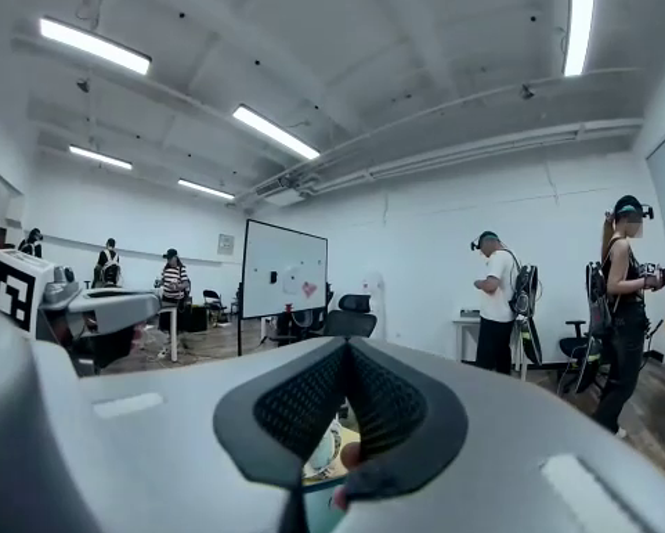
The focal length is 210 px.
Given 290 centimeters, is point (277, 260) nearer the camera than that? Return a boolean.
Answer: true
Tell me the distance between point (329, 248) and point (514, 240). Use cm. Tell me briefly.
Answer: roughly 284 centimeters
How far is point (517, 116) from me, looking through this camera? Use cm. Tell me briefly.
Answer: Depth: 166 centimeters.
